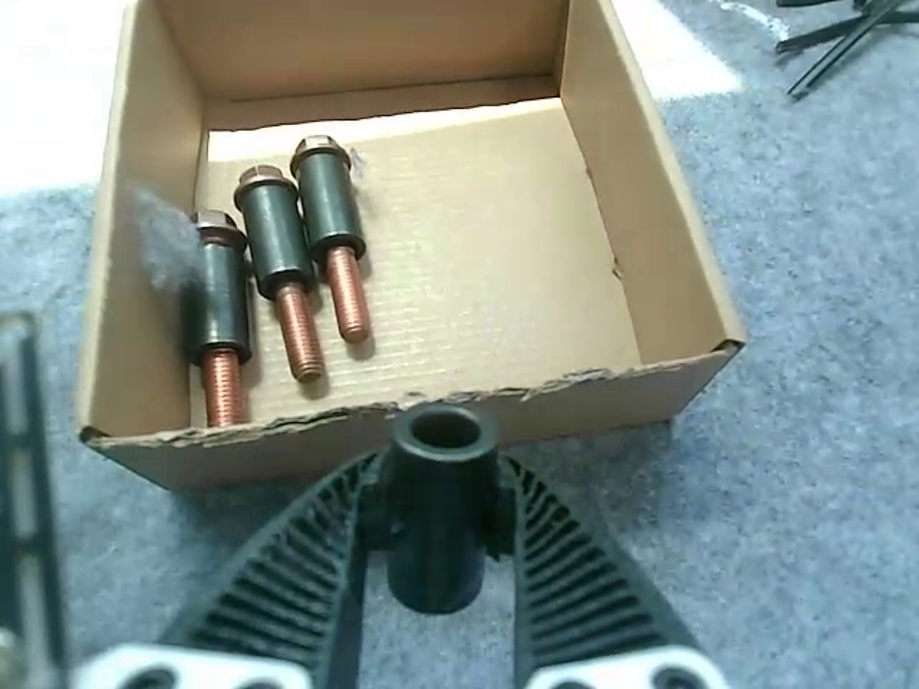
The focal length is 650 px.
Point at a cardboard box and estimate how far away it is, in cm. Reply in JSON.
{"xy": [547, 293], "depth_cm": 21.7}
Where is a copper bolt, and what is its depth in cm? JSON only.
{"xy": [352, 315], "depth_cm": 19.7}
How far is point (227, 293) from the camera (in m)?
0.193
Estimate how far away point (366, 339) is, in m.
0.206
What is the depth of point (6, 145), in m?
0.237
